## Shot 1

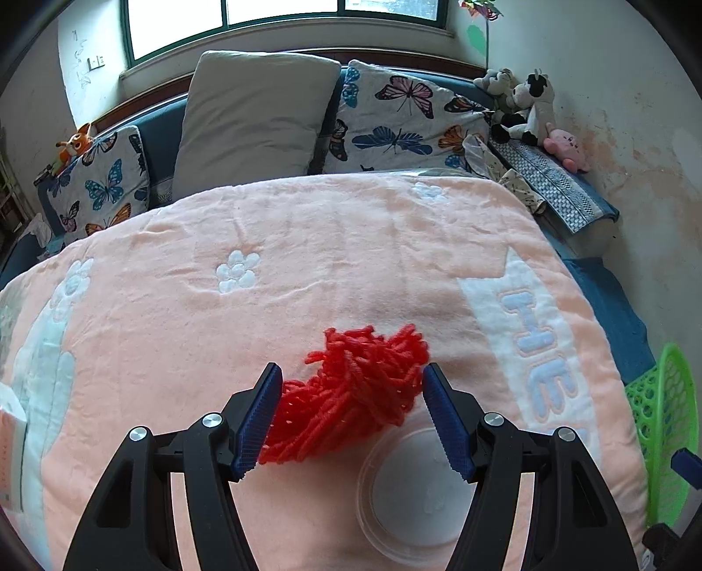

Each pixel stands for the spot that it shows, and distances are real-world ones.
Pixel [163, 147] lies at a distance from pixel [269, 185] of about 85.1cm.
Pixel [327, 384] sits 12.6cm from the camera.
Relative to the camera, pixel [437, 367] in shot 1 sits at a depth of 10.9cm.
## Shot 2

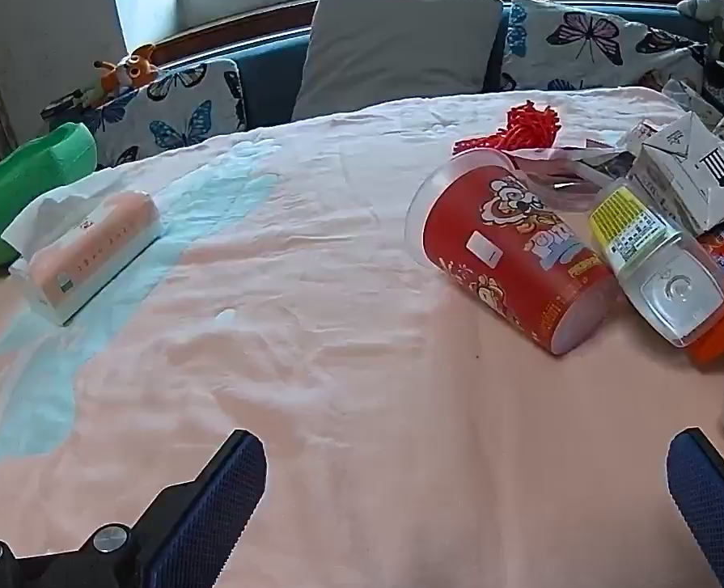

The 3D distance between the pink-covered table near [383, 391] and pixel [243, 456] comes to 17.0cm.
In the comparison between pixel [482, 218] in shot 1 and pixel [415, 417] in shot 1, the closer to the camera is pixel [415, 417] in shot 1.
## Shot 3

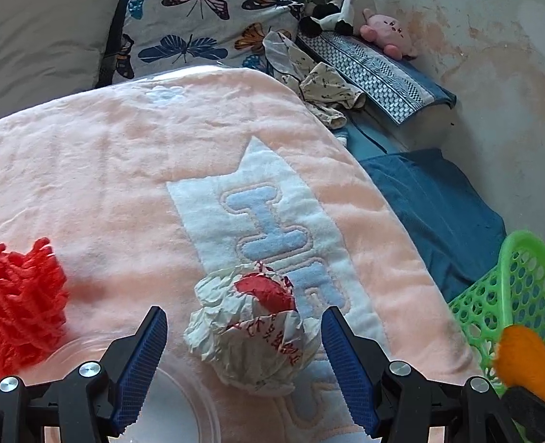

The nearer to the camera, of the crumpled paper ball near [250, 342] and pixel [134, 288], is the crumpled paper ball near [250, 342].
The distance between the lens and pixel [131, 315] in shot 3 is 13.9cm.
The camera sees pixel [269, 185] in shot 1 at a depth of 28.2cm.
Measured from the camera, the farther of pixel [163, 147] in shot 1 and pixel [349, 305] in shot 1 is pixel [163, 147] in shot 1.
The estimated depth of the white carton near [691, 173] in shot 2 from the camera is 23.2cm.
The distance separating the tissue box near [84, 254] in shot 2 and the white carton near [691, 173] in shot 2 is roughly 49.2cm.
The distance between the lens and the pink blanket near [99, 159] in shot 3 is 19.7cm.
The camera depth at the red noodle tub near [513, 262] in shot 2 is 25.4cm.
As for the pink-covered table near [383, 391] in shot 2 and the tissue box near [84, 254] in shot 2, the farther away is the tissue box.
